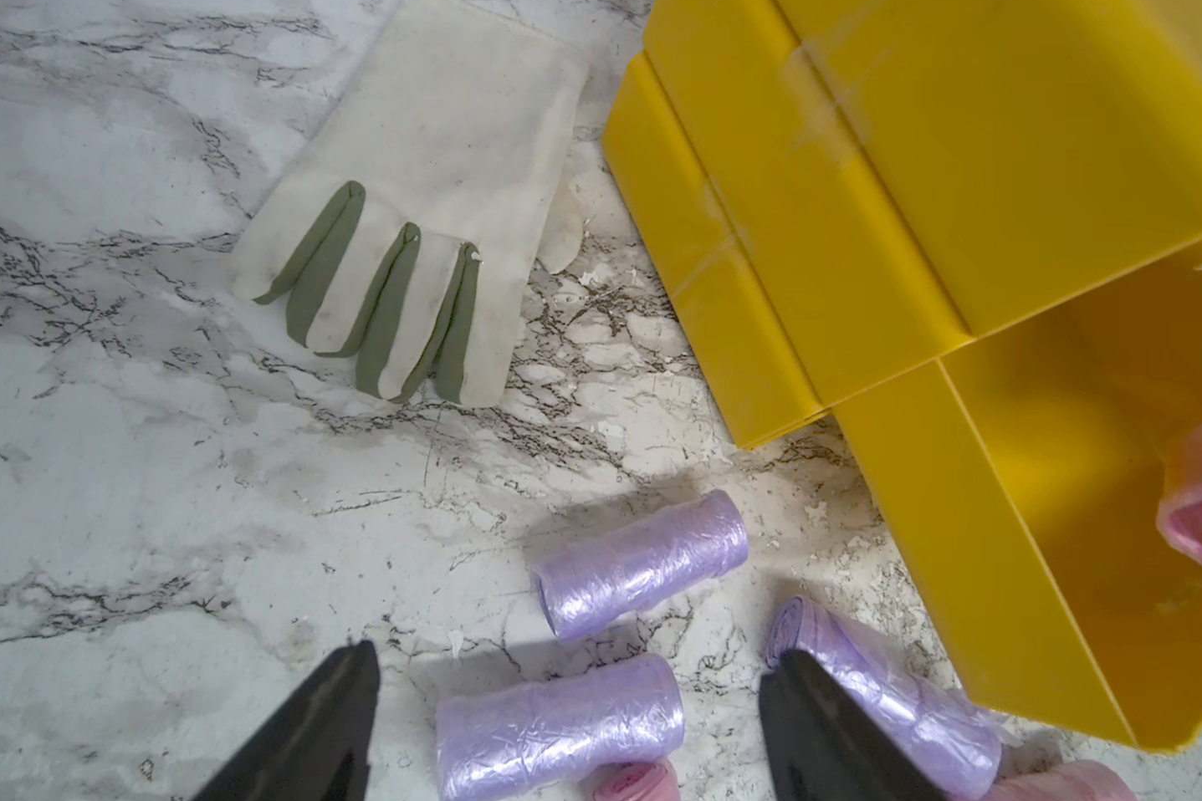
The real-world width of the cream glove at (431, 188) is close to 14.0 cm.
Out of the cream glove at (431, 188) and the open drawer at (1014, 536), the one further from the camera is the cream glove.
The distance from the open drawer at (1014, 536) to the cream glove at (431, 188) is 29.9 cm.
